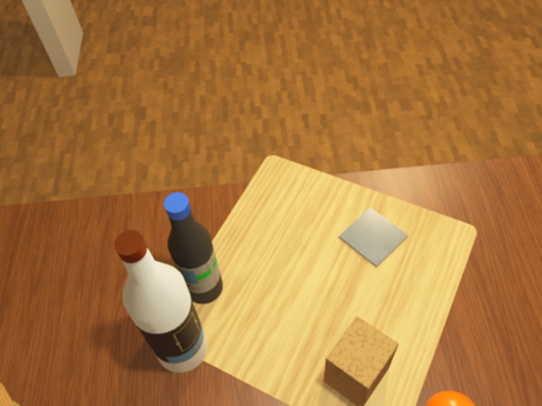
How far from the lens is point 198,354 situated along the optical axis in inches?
29.85

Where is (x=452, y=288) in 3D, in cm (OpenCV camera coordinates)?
(27.0, 12.8, 83.3)

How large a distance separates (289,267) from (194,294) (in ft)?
0.516

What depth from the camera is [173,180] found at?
182.3cm

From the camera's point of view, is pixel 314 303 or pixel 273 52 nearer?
pixel 314 303

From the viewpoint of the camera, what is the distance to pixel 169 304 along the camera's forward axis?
0.621m

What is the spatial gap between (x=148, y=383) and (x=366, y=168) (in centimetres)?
120.5

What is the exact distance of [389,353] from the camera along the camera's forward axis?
684mm

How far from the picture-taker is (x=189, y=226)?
68.7 cm

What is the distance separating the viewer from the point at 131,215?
0.936 meters

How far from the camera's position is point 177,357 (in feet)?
2.381

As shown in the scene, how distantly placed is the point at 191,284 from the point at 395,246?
325 millimetres

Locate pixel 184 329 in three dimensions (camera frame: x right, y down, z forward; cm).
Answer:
(-10.8, 15.8, 67.7)

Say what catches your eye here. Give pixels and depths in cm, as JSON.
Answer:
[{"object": "bottle", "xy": [193, 251], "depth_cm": 71.4}, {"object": "tile", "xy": [373, 237], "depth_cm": 88.3}, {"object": "box", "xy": [359, 362], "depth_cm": 67.9}]

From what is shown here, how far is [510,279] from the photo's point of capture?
0.837 m

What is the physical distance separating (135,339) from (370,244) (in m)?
0.389

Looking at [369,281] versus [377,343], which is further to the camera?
[369,281]
